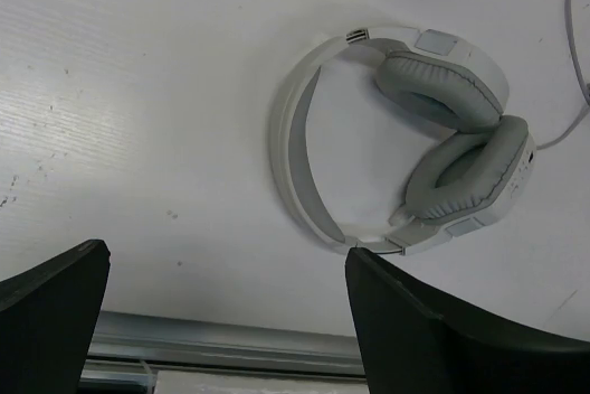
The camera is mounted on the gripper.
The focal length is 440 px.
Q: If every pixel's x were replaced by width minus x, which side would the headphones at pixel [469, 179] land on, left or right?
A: left
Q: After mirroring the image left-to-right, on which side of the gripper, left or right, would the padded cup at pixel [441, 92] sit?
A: left
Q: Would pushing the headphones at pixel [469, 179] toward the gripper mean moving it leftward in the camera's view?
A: yes
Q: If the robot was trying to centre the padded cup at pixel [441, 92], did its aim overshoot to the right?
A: no
